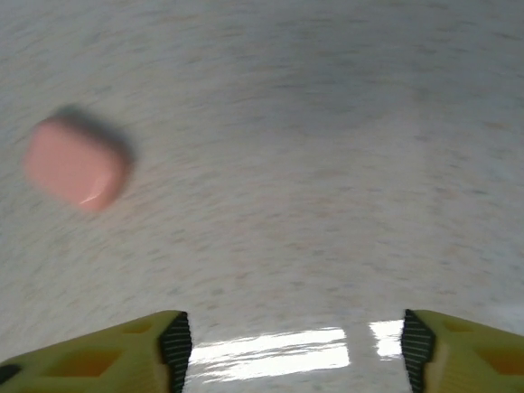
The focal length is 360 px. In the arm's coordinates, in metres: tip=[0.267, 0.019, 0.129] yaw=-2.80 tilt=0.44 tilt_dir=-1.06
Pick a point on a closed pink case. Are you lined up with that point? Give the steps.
Closed pink case: at (74, 162)
Going straight down, the gripper lands at: (310, 249)
Error right in the image ≈ -0.133 m
Error up in the image ≈ 0.053 m
Image right, in the arm's axes = (cos(yaw), sin(yaw)) = (cos(-2.80), sin(-2.80)) = (-0.942, -0.335)
Image up, in the arm's axes = (-sin(yaw), cos(yaw)) = (0.335, -0.942)
Move = error right × image right + error up × image up = -0.133 × (-0.942, -0.335) + 0.053 × (0.335, -0.942) = (0.143, -0.005) m
New position = tip + move = (0.267, 0.019) + (0.143, -0.005) = (0.410, 0.014) m
Length of the move = √(0.143² + (-0.005)²) = 0.143 m
Lined up (within 0.02 m)? 0.143 ≥ 0.02, so no
